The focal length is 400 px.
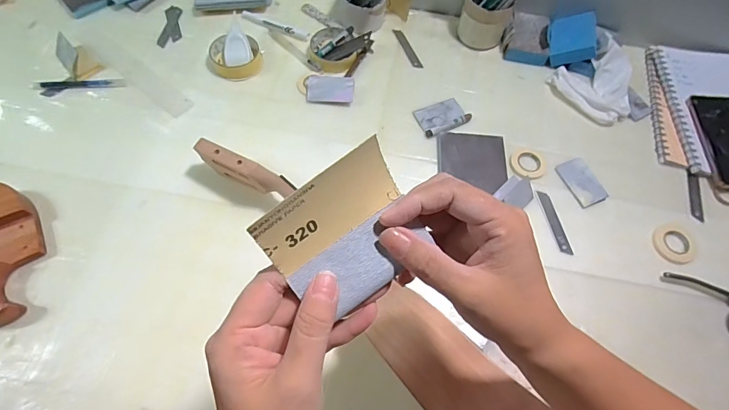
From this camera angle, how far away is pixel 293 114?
0.63 m

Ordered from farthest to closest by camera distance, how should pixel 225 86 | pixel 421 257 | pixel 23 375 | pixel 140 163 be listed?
pixel 225 86 → pixel 140 163 → pixel 23 375 → pixel 421 257

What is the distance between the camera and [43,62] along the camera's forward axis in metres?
0.65

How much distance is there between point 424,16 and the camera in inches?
29.49

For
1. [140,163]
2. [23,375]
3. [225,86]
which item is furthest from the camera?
[225,86]

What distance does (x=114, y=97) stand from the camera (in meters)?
0.62

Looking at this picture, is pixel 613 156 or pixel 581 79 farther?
pixel 581 79

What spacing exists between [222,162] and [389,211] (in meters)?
0.36

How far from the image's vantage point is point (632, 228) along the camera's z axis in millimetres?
564

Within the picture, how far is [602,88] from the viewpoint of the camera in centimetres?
66.6

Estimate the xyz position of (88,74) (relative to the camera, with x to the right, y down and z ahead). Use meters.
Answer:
(-0.442, -0.208, 0.640)

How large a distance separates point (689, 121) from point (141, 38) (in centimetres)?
90.9

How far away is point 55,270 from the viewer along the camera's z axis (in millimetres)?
511

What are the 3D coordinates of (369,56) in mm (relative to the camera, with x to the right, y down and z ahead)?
(9, -255, 687)

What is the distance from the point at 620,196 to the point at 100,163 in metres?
0.75

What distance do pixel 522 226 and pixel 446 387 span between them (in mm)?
182

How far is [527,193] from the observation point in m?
0.57

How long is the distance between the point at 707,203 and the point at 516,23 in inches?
16.25

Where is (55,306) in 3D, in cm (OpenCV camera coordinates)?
(-38.1, 12.5, 49.3)

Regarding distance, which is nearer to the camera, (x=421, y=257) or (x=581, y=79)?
(x=421, y=257)

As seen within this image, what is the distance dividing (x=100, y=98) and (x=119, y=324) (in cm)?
35.4

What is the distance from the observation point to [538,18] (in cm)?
70.4
